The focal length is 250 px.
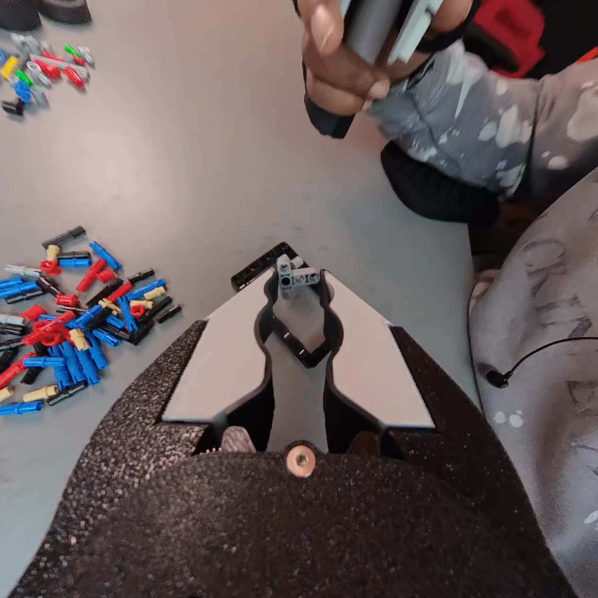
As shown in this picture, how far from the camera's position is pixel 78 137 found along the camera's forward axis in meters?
0.198

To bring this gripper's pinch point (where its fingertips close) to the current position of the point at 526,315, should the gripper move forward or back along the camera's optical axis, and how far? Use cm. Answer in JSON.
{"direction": "forward", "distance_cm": 5.7}

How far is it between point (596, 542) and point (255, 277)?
0.283 metres

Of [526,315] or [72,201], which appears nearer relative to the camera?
[72,201]

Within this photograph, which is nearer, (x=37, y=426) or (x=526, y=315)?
(x=37, y=426)

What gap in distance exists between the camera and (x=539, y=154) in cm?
27.9

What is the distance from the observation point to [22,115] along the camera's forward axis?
0.190m

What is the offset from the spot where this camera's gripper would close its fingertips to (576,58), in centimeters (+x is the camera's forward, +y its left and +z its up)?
(51.4, -73.8, 62.5)

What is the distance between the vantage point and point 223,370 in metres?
0.076

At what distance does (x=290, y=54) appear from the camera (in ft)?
1.161

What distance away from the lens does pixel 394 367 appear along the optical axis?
3.05 inches

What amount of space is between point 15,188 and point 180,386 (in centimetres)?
20.7

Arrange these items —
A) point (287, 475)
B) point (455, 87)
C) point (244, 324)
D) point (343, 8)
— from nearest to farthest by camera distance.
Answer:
point (287, 475) < point (244, 324) < point (343, 8) < point (455, 87)

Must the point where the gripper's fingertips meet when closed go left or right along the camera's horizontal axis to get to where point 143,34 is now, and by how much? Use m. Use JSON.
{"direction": "left", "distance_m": 0.169}

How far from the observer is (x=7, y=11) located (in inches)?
8.20

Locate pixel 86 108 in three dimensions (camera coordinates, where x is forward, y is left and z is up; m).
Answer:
(0.211, 0.179, 0.160)

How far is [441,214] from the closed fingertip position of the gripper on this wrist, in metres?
0.234

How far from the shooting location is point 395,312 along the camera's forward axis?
0.741ft

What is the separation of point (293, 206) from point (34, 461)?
238mm

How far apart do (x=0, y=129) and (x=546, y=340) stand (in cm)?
43.3

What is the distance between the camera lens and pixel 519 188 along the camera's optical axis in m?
0.316

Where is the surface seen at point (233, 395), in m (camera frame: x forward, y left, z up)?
(0.069, 0.018, -0.026)

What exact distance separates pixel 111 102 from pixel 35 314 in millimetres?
202

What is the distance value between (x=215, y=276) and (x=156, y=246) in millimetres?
46

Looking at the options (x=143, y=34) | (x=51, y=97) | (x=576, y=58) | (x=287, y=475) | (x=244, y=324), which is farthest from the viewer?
(x=576, y=58)

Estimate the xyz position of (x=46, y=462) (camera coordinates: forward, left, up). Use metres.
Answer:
(0.121, 0.122, -0.079)

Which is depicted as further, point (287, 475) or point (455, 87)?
point (455, 87)
